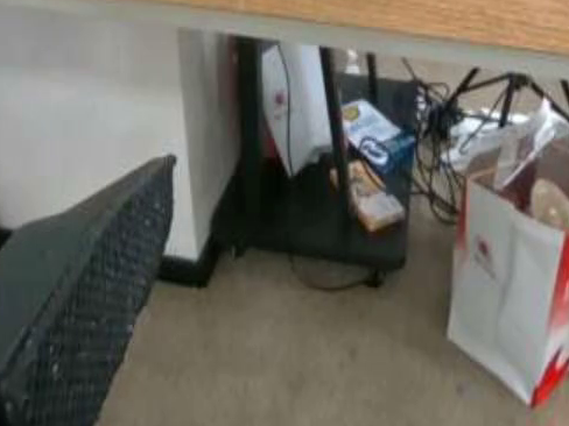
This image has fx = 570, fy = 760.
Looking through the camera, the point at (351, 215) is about 1282mm away.
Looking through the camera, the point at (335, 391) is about 1117mm away.
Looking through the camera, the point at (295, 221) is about 1292mm away.
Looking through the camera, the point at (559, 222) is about 978mm away.
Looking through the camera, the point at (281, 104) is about 1251mm away.
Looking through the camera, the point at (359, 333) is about 1193mm away.
